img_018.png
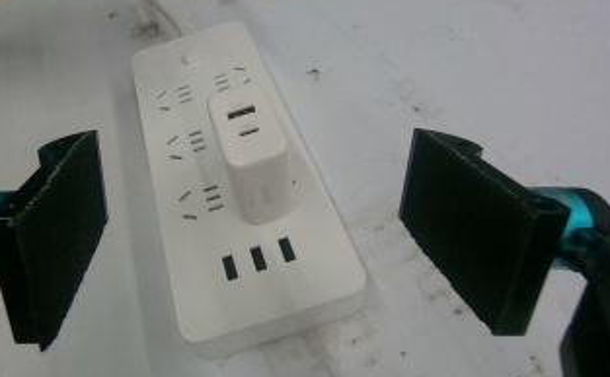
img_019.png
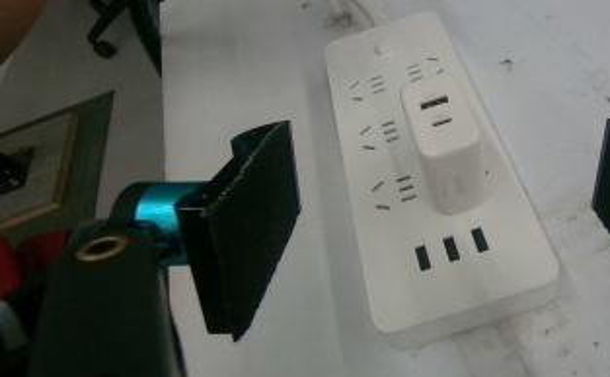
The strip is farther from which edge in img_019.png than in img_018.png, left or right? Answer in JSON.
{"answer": "left"}
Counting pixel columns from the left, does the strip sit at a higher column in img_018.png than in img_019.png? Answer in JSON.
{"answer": "no"}
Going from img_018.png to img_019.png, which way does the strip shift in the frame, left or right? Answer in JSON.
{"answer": "right"}
